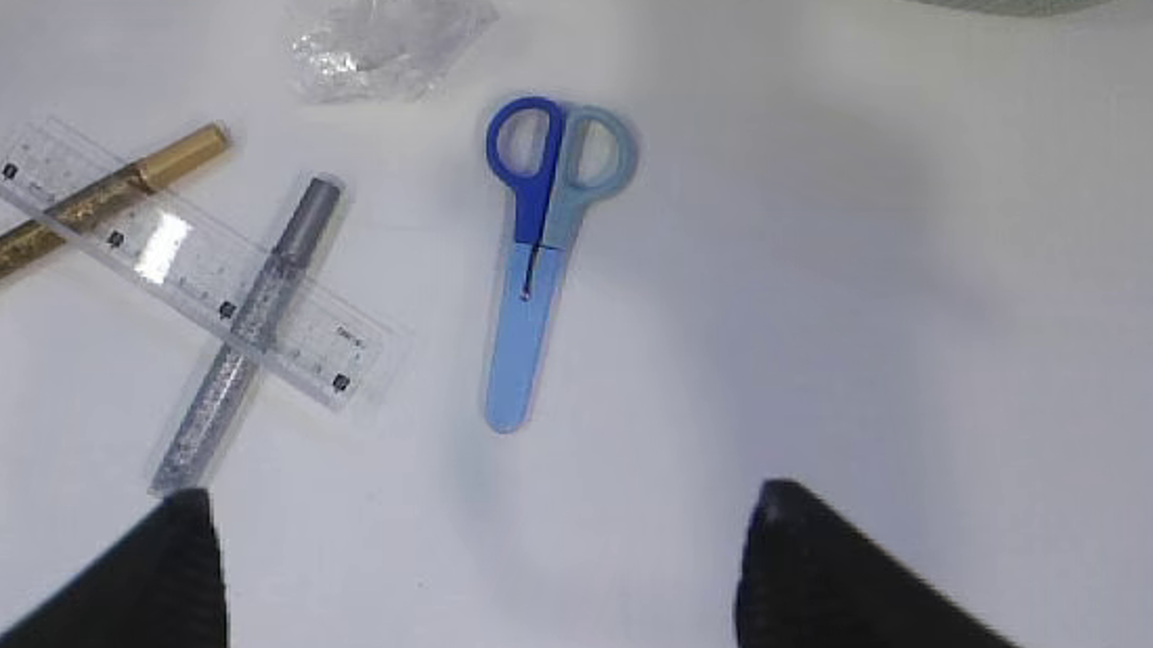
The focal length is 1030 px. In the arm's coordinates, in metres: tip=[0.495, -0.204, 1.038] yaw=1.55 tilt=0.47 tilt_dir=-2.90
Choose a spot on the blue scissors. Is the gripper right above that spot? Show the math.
Blue scissors: at (554, 196)
Spot straight below the gripper: (552, 383)
Gap right in the image ≈ 0.001 m
Gap up in the image ≈ 0.068 m
Image right, in the arm's axes = (cos(yaw), sin(yaw)) = (cos(1.55), sin(1.55)) = (0.021, 1.000)
Image up, in the arm's axes = (-sin(yaw), cos(yaw)) = (-1.000, 0.021)
Move = gap right × image right + gap up × image up = 0.001 × (0.021, 1.000) + 0.068 × (-1.000, 0.021) = (-0.068, 0.002) m
New position = tip + move = (0.495, -0.204) + (-0.068, 0.002) = (0.427, -0.202) m
Distance to move = √((-0.068)² + 0.002²) = 0.068 m
Lined up (within 0.02 m)? 0.068 ≥ 0.02, so no
